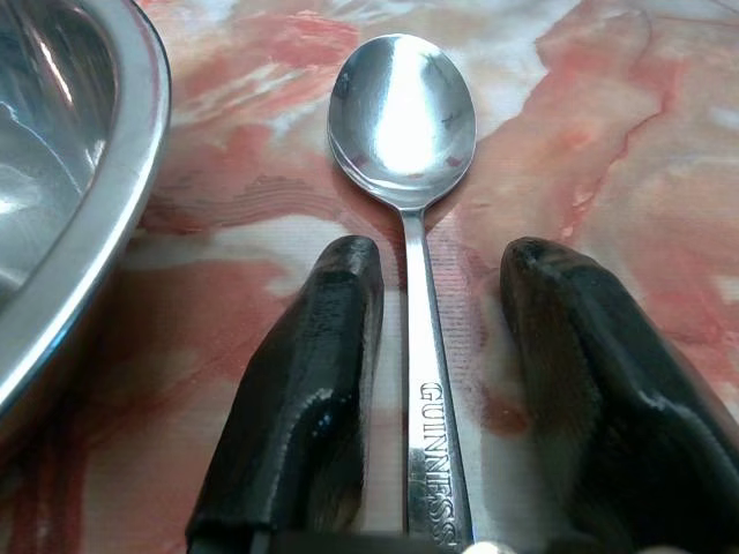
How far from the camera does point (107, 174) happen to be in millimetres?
64

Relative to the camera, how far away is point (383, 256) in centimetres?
10.9

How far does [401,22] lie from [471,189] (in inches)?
3.51

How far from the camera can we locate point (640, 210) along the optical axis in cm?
11.8

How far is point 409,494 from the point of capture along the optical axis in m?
0.075

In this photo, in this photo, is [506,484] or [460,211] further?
[460,211]

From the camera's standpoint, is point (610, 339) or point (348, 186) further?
point (348, 186)

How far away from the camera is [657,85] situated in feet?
0.486

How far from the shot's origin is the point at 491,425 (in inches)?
3.47

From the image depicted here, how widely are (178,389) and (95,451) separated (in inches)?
0.68

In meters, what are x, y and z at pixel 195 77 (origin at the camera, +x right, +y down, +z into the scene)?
(-0.056, -0.063, 0.149)

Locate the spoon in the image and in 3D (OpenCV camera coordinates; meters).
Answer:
(405,150), at (0.009, -0.030, 0.116)

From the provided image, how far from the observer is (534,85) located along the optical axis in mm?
150

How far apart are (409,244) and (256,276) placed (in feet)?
0.117

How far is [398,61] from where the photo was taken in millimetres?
122

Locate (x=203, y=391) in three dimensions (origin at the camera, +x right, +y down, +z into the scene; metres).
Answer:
(-0.032, 0.024, 0.090)

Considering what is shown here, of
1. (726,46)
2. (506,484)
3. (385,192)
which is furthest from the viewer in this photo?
(726,46)

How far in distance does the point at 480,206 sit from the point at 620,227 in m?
0.036
